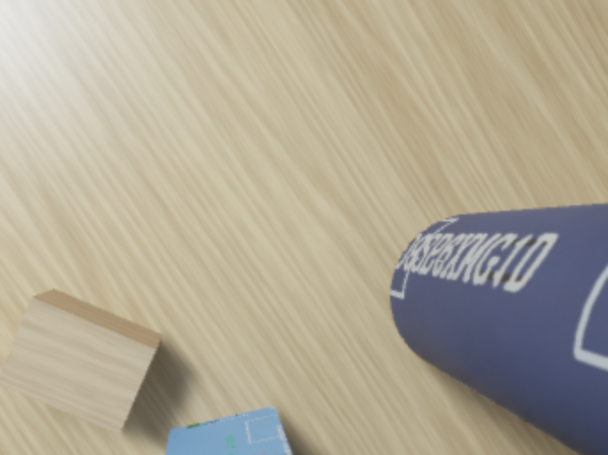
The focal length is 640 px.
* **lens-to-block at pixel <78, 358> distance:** 7.0 in
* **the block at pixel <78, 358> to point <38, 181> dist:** 2.5 in
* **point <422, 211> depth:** 8.7 in
